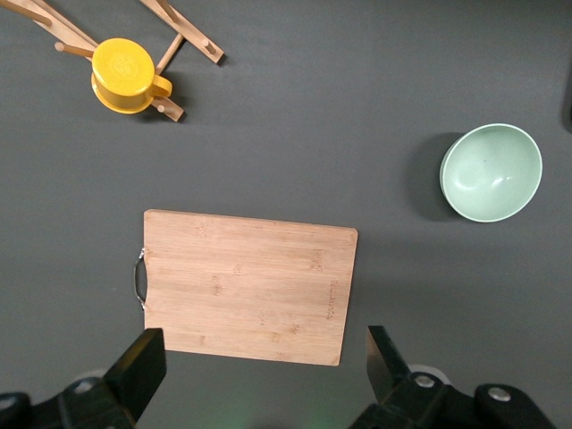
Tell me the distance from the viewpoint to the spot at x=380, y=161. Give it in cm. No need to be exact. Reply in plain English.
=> Depth: 52 centimeters.
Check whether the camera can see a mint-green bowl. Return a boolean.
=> True
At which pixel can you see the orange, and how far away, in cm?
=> No orange in view, so I can't say.
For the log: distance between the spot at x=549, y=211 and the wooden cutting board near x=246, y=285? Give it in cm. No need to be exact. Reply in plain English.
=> Roughly 49 centimeters.
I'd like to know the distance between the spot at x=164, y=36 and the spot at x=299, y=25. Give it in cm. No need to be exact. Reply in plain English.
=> About 19 centimeters.
